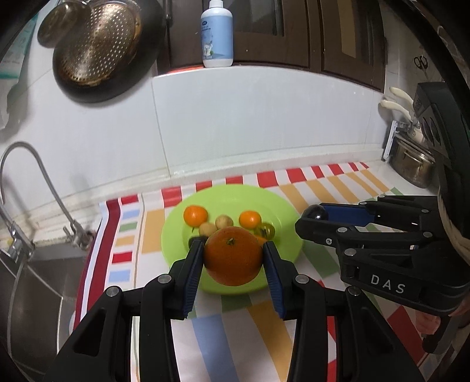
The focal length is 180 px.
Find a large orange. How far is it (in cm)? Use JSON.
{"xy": [232, 251], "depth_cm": 10.3}
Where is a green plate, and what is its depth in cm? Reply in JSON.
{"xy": [227, 199], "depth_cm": 33.4}
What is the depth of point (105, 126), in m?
0.256
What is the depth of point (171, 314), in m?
0.062
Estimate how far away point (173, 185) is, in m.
0.358
